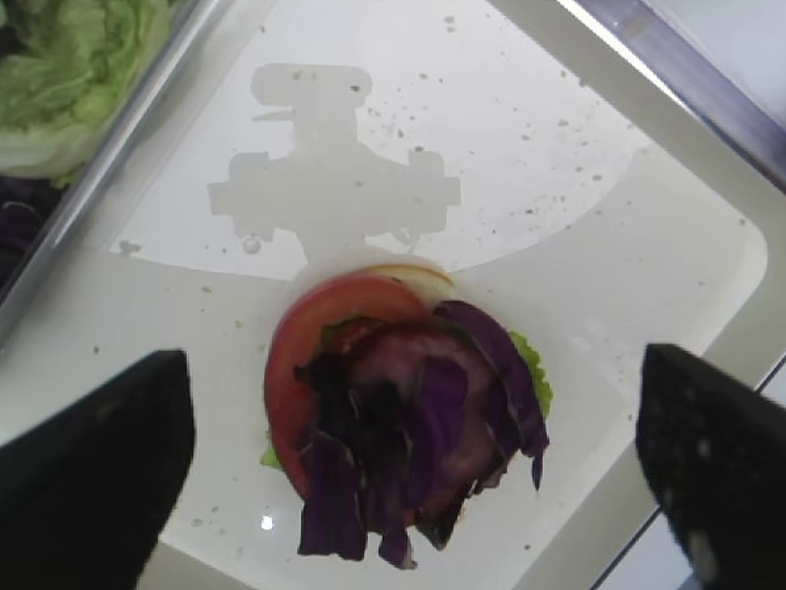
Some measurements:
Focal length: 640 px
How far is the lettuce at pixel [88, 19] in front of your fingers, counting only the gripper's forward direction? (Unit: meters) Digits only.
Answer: 0.102
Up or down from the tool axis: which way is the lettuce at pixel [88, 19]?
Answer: up
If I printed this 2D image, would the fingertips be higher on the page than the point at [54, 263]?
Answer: No
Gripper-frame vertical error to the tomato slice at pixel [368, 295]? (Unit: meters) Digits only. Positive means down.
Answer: 0.022
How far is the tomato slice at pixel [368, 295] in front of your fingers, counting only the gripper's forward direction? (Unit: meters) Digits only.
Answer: 0.088
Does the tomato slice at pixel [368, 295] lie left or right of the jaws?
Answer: left
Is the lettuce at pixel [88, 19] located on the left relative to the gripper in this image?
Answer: Yes
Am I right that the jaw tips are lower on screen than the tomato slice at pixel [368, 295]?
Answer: Yes
